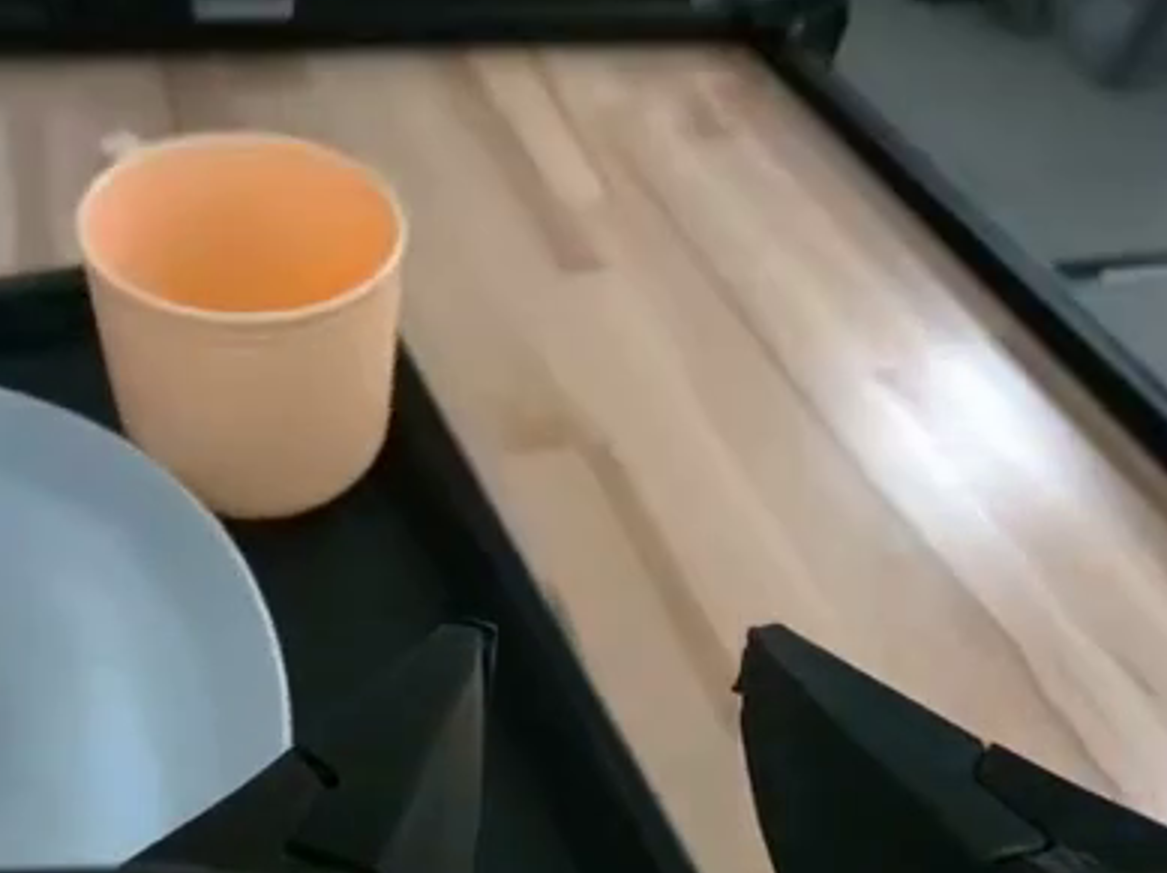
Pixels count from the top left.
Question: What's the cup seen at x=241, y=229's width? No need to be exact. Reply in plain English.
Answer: roughly 78 mm

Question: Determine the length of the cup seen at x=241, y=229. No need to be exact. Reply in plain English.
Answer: It measures roughly 113 mm.

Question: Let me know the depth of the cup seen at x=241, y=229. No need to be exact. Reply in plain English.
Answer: Approximately 297 mm.

